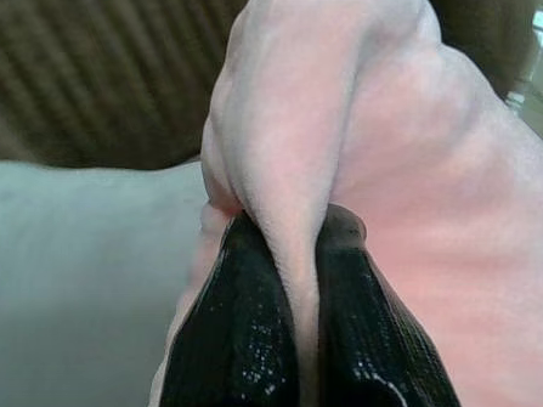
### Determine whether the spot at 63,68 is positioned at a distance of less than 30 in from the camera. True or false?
true

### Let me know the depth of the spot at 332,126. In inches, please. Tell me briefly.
Somewhere near 3.6 in.

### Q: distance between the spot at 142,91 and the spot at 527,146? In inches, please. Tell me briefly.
Somewhere around 19.3 in.

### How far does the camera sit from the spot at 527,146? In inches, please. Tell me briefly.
It's 5.6 in away.

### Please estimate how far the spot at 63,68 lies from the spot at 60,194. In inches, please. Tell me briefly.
10.2 in or so.

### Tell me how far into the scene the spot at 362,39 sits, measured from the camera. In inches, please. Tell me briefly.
Around 4.1 in.

